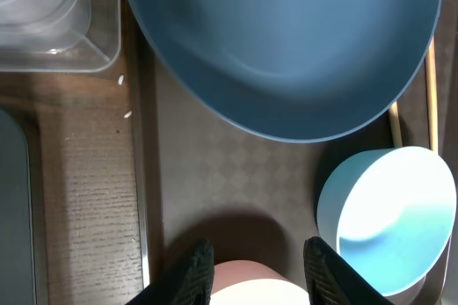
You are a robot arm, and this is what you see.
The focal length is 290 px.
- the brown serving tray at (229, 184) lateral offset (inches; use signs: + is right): -0.7
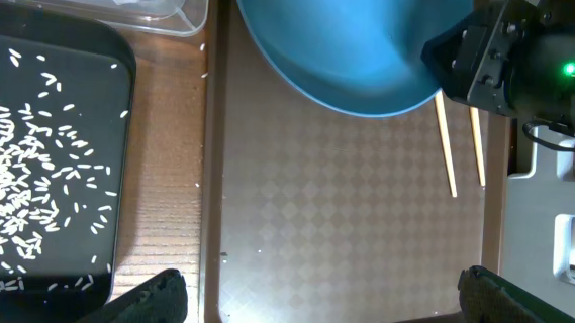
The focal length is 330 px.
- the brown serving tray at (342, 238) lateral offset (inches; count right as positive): 0.8
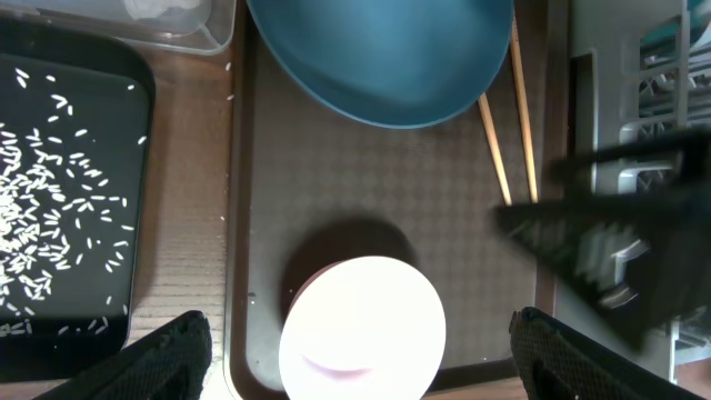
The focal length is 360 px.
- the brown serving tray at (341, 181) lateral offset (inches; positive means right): -0.5
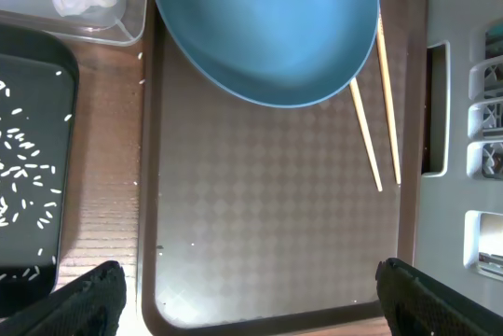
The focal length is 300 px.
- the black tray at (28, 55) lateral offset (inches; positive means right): -6.4
